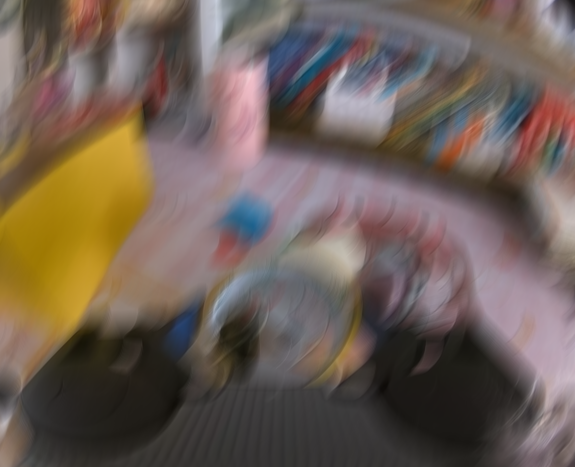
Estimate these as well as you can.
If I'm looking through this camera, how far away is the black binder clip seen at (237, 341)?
16.7 centimetres
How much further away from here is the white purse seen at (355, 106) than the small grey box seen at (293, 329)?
23.3 centimetres
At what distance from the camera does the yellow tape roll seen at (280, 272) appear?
15.5 centimetres
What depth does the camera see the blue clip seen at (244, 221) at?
26.1 centimetres
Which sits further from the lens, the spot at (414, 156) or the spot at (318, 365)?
the spot at (414, 156)
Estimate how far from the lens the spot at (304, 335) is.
17.1 centimetres
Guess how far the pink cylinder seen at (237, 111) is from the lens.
36.5 centimetres
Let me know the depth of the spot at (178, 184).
36.1 centimetres
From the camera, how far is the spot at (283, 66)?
47.1 centimetres
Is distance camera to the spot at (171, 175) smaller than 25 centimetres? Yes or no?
no
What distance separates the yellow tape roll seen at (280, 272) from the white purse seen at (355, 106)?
37.7 centimetres
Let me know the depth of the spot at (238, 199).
33.1 centimetres
